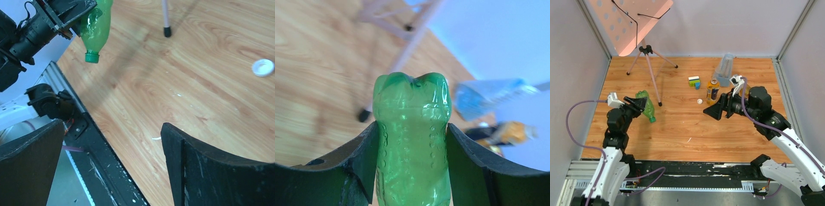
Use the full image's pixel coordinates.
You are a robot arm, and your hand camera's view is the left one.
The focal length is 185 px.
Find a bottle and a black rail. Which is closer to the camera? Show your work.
Bottle: at (96, 21), depth ≈ 37.2 cm
Black rail: at (98, 150), depth ≈ 50.4 cm
Depths: 37.2 < 50.4
Closer to the camera: bottle
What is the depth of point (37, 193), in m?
0.102
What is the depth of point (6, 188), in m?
0.075
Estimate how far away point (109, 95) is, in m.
0.542
